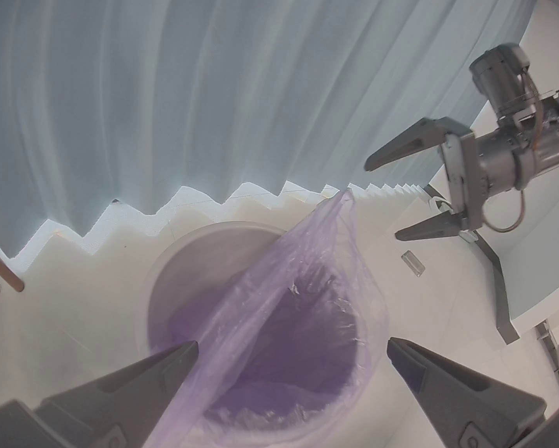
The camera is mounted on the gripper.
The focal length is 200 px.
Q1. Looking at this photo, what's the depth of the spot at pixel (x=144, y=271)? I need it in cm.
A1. About 38.8 cm.

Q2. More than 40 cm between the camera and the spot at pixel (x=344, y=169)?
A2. Yes.

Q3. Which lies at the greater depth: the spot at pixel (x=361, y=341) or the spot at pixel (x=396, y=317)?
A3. The spot at pixel (x=396, y=317).

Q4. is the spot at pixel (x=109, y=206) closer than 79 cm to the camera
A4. Yes.

